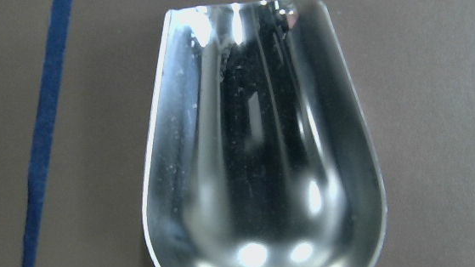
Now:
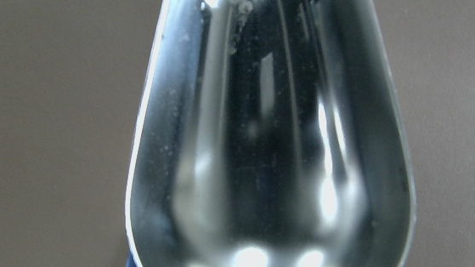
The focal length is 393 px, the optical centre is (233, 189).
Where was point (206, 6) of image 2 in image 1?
moved
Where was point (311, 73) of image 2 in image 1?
moved
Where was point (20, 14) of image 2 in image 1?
out of view
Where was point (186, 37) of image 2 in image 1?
moved
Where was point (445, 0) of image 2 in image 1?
out of view
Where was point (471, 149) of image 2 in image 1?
[429, 78]
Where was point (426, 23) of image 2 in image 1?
out of view
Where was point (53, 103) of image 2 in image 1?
out of view
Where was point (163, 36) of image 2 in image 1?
moved
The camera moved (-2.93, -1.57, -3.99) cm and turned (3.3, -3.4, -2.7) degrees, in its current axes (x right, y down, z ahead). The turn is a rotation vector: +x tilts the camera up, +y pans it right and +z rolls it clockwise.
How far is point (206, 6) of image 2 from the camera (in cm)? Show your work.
Match in image 1: it moved, so can't triangulate
Depth ≈ 14.4 cm
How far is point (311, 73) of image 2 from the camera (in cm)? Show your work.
Match in image 1: it moved, so can't triangulate
Depth ≈ 15.0 cm
